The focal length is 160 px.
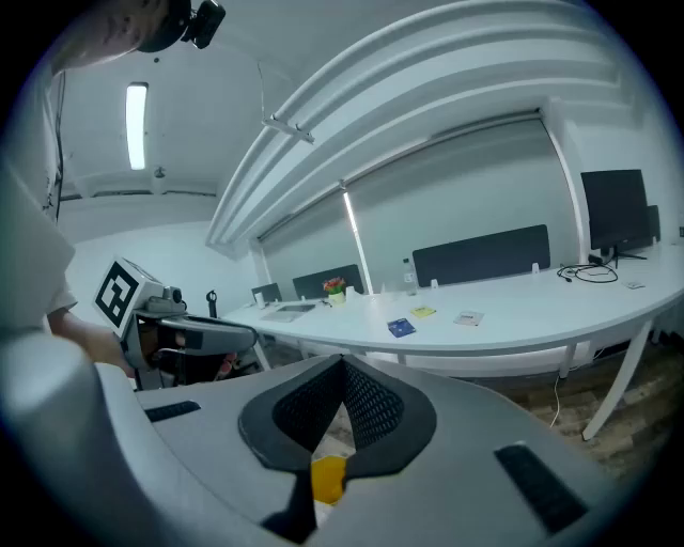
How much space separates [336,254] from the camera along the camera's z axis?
166.2 centimetres

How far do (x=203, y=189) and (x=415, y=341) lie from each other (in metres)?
4.15

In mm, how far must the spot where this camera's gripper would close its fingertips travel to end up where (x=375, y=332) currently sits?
552

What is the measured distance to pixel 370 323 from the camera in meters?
0.71

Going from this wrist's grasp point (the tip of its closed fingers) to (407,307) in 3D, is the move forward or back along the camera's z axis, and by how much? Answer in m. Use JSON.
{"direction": "forward", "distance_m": 0.663}

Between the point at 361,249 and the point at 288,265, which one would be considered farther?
the point at 288,265

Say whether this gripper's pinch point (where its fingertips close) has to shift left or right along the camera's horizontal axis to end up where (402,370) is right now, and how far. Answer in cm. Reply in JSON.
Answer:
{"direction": "right", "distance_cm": 4.2}

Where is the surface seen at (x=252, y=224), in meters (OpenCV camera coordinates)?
(-1.363, -0.795, 2.205)

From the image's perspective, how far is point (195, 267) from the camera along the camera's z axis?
2242 mm

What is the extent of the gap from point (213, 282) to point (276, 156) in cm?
249.8

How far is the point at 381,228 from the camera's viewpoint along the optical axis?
1.32m

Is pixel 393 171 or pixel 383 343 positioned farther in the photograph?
pixel 393 171

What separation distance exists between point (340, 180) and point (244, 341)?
5.221 feet

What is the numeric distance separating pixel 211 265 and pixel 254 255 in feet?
3.23

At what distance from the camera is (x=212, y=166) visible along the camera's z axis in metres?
2.08

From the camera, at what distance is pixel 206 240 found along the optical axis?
2324 mm

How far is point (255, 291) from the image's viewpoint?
2.21 meters

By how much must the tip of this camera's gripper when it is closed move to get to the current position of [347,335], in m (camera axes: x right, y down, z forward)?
(0.028, 0.189, 0.539)

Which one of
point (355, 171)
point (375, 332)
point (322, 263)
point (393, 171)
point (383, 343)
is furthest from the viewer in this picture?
point (322, 263)

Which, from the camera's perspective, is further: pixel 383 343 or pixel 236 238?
pixel 236 238

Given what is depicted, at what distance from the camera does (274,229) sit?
2.17 metres

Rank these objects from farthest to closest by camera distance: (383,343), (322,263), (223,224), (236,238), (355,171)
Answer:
(236,238)
(223,224)
(322,263)
(355,171)
(383,343)

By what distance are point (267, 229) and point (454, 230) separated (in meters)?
2.32

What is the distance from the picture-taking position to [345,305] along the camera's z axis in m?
1.11

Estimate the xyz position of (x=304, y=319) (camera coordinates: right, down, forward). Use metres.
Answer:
(-0.251, 0.277, 1.015)

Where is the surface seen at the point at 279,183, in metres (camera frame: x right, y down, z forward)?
(-0.656, -0.977, 1.478)

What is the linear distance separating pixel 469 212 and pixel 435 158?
0.46 meters
